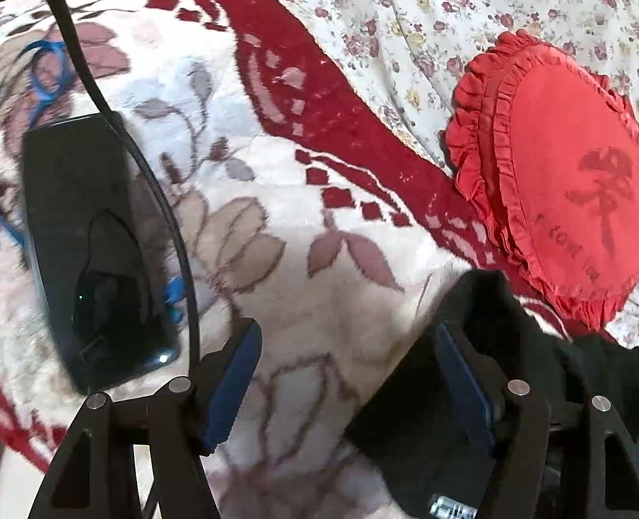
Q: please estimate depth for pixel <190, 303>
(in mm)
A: 177 mm.
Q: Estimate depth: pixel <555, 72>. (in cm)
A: 23.5 cm.
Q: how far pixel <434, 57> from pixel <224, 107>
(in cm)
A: 29.3 cm.
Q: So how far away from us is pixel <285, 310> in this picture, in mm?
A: 188 mm.
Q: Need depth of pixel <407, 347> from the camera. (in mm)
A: 196 mm.
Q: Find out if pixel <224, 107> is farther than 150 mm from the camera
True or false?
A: True.
